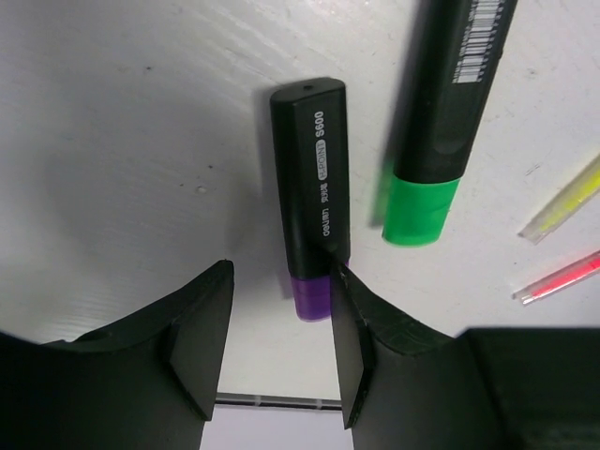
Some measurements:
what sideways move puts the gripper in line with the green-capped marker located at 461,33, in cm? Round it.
Around 5 cm to the right.
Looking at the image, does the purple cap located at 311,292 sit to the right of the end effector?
yes
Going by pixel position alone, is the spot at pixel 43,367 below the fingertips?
Yes.
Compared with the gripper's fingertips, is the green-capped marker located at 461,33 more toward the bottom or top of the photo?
The green-capped marker located at 461,33 is nearer the top of the photo than the gripper's fingertips.
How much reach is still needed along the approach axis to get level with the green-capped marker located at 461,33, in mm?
25 mm from the fingertips.
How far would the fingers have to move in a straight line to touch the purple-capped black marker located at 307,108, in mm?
About 69 mm from the purple-capped black marker located at 307,108.
